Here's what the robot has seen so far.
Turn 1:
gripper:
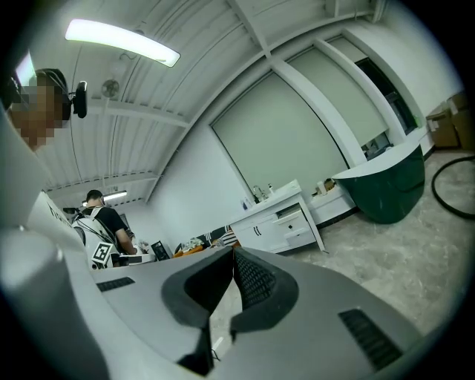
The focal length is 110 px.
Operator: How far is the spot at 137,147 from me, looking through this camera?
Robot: ~1.75 m
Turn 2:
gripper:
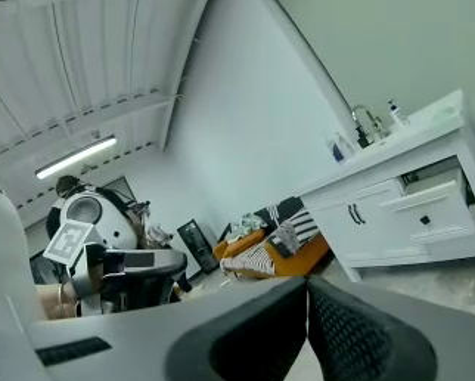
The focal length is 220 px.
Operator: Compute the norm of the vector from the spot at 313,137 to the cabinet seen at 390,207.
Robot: ~1.07 m
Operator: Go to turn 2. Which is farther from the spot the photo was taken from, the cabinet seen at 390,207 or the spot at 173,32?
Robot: the spot at 173,32
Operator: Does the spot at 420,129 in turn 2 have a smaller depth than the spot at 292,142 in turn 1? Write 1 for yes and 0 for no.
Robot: 1
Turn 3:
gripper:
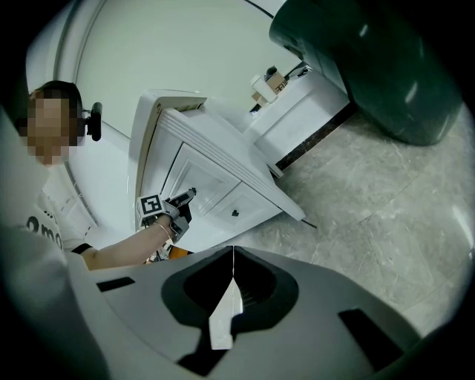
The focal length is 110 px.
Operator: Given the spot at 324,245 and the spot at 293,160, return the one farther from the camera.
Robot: the spot at 293,160
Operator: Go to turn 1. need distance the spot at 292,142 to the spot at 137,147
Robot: ~2.87 m
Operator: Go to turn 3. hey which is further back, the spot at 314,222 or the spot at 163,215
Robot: the spot at 314,222
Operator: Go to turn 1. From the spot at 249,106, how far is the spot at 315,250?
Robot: ~2.31 m
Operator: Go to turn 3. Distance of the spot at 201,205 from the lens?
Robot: ~0.48 m
